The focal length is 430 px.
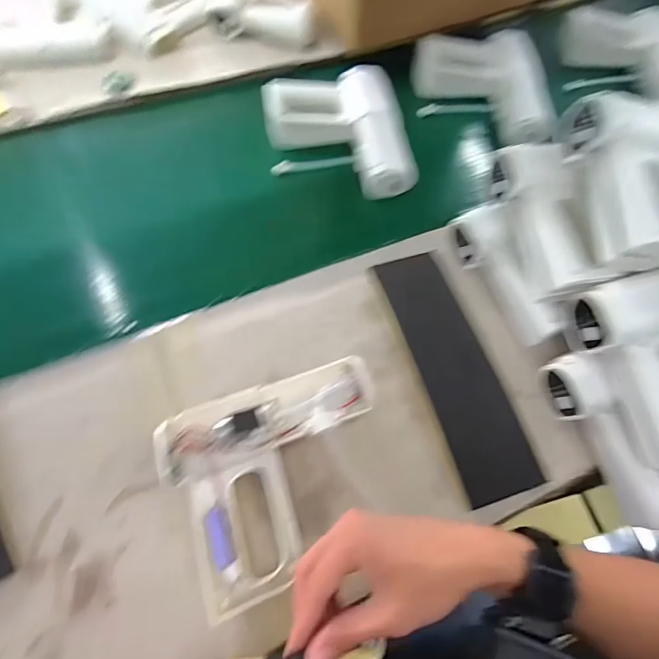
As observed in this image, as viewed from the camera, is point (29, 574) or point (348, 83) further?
point (348, 83)

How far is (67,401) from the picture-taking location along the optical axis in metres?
0.439

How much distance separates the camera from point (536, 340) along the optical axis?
1.574 feet

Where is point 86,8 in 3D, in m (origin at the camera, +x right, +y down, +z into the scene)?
(-0.411, -0.543, 0.720)

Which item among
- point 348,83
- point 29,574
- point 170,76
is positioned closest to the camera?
point 29,574

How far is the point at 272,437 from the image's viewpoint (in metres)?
0.430

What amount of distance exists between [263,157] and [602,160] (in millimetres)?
497

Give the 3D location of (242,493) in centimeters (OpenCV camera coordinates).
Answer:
(-8.7, 16.4, 42.5)

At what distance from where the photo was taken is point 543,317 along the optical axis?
18.34 inches

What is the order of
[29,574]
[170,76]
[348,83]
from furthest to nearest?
[170,76]
[348,83]
[29,574]

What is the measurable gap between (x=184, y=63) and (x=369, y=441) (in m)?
0.687

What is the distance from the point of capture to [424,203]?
2.473 ft

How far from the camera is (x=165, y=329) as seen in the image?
1.620 feet

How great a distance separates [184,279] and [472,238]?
1.517ft

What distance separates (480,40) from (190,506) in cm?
81.1

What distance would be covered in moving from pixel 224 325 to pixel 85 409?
0.168 meters

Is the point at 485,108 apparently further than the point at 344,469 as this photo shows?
Yes

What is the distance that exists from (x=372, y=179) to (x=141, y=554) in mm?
516

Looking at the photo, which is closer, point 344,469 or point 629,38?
point 344,469

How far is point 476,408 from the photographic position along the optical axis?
0.522 m

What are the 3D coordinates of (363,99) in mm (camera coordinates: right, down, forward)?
(50, -339, 627)

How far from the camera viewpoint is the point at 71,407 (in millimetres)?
437

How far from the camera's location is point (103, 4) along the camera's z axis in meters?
0.723
